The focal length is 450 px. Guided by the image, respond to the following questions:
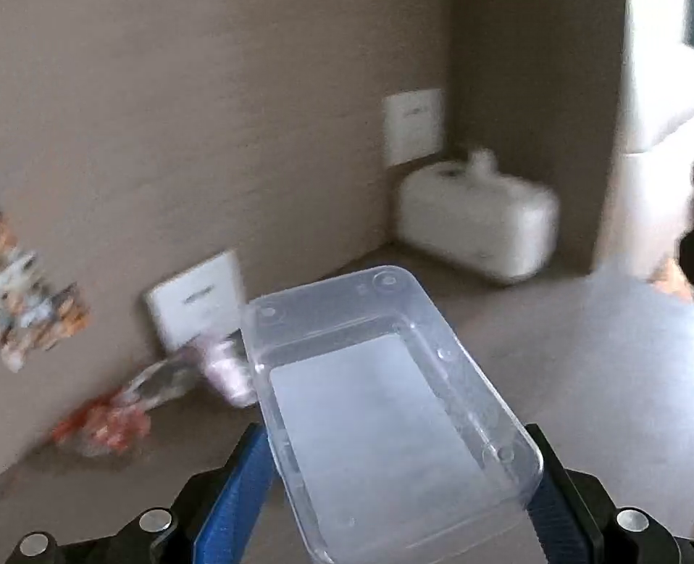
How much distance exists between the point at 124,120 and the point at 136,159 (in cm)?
3.4

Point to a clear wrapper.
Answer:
(164, 381)

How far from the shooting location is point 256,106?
1.210 ft

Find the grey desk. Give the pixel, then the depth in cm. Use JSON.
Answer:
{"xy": [570, 362], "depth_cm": 35.8}

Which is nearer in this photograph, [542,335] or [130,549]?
[130,549]

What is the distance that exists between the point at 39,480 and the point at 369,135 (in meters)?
0.47

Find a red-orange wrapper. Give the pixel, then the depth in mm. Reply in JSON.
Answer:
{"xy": [103, 428], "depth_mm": 307}

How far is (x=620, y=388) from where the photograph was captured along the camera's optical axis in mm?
323

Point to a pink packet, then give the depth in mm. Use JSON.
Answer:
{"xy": [230, 369], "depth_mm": 340}

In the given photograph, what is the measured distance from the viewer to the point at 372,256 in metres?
0.53

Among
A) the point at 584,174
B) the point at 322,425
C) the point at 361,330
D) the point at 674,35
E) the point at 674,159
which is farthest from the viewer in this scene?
the point at 674,35

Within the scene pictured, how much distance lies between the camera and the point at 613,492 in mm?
243

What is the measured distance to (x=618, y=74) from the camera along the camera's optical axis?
352mm

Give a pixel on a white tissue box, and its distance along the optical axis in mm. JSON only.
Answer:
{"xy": [479, 220], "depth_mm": 444}

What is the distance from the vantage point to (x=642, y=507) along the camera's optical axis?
0.23m

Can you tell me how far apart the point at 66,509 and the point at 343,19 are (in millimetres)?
495

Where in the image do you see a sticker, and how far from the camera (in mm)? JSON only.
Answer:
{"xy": [19, 267], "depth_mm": 275}

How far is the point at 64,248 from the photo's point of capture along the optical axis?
29.8cm

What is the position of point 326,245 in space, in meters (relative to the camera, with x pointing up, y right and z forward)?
(0.040, -0.023, 0.486)

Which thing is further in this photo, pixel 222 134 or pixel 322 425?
pixel 222 134

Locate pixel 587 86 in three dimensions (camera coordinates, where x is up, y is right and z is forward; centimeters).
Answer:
(21.0, 24.2, 38.5)

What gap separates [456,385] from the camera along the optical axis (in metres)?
0.13

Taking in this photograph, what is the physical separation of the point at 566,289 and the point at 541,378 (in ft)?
0.49
